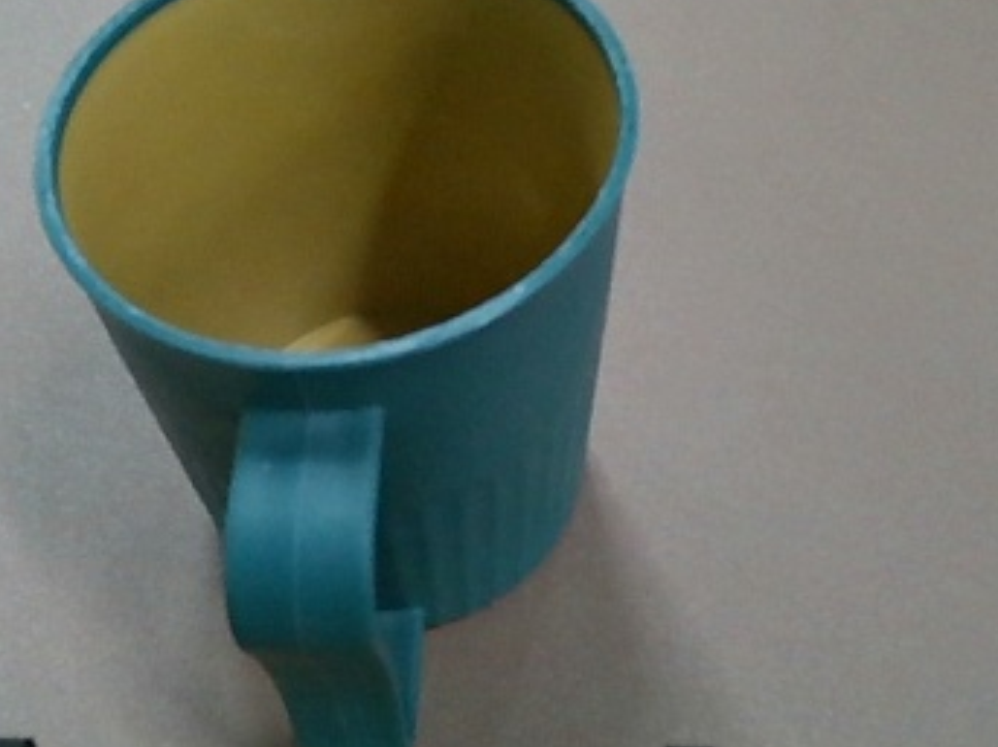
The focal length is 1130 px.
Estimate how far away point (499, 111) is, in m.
0.19
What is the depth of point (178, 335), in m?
0.13
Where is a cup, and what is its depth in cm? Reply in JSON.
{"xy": [333, 164], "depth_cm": 20.6}
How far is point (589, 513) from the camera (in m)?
0.22
